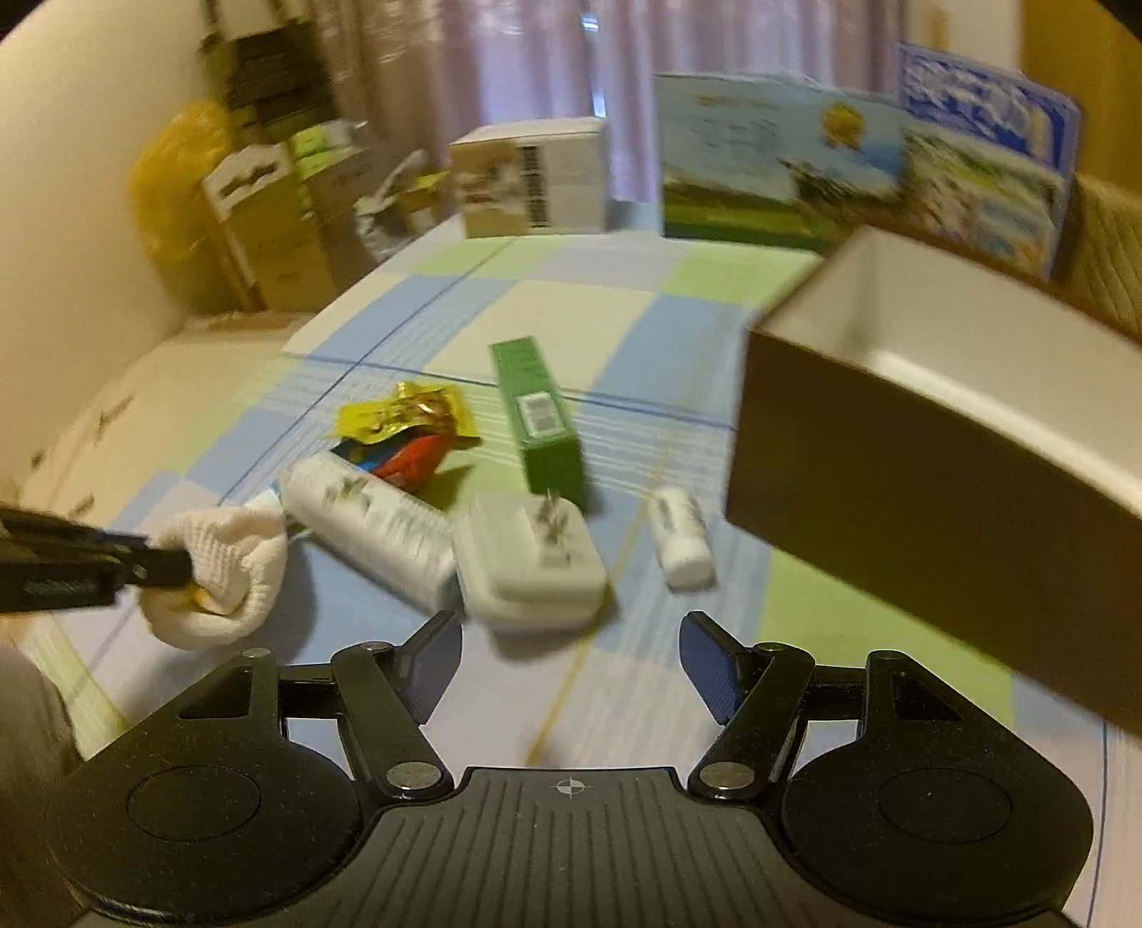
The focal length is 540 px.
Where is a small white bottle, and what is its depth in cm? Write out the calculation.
Pixel: (676, 520)
Edge pixels: (666, 487), (694, 589)
Size in pixels = √((694 - 666)² + (589 - 487)²) = 106 px
Real size ≈ 5.3 cm
Depth = focal length · real size / size in pixels = 540 · 5.3 / 106 = 27.0 cm
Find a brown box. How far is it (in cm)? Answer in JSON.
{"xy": [941, 433], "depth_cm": 16.3}
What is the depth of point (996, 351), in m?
0.302
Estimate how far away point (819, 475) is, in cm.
22.0
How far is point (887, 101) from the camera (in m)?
0.364
